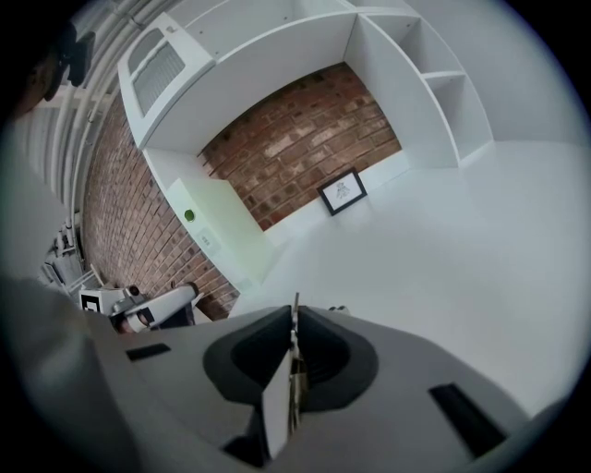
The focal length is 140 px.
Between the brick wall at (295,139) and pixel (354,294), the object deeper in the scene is the brick wall at (295,139).
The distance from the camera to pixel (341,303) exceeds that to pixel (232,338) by 11.6 centimetres.
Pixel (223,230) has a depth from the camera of 31.0 centimetres.
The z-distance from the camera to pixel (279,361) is 8.6 centimetres.
